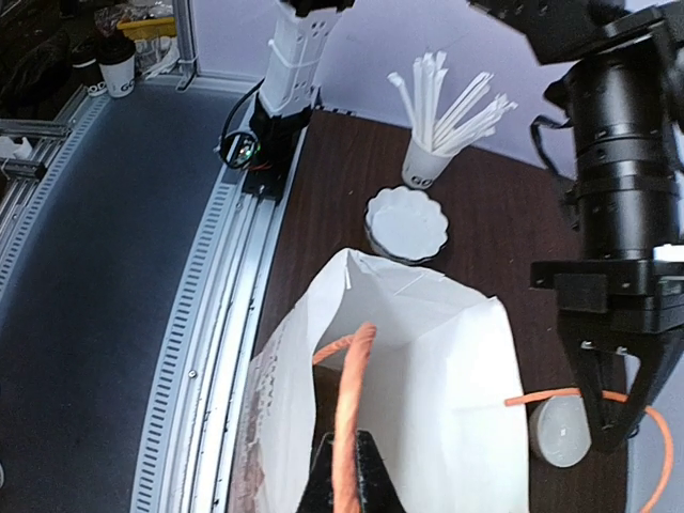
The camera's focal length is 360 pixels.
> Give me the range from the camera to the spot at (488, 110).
approximately 0.461m
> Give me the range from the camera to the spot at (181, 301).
approximately 0.482m
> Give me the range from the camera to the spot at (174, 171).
approximately 0.578m
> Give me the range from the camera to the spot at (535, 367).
approximately 0.531m
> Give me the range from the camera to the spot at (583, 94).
approximately 0.143m
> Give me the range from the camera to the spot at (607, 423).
approximately 0.142m
